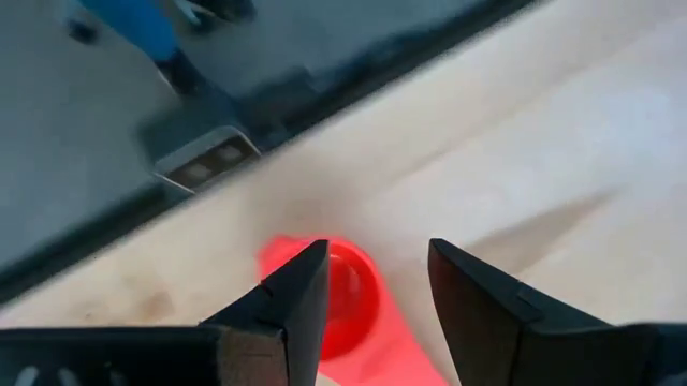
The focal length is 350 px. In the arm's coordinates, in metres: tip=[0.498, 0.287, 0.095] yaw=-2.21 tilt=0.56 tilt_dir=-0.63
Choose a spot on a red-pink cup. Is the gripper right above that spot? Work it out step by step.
Red-pink cup: at (346, 288)
Where the gripper would land: (371, 257)
Offset right in the image ~ -0.012 m
Offset up in the image ~ -0.017 m
Image right, in the arm's axes = (cos(yaw), sin(yaw)) = (cos(-2.21), sin(-2.21)) = (-0.597, -0.803)
Image up, in the arm's axes = (-sin(yaw), cos(yaw)) = (0.803, -0.597)
Move = offset right * image right + offset up * image up = -0.012 * (-0.597, -0.803) + (-0.017) * (0.803, -0.597) = (-0.006, 0.020) m
New position = tip + move = (0.498, 0.287) + (-0.006, 0.020) = (0.492, 0.307) m
Distance to move = sqrt((-0.006)**2 + 0.020**2) = 0.021 m
Lined up (within 0.02 m)? 0.021 >= 0.02, so no
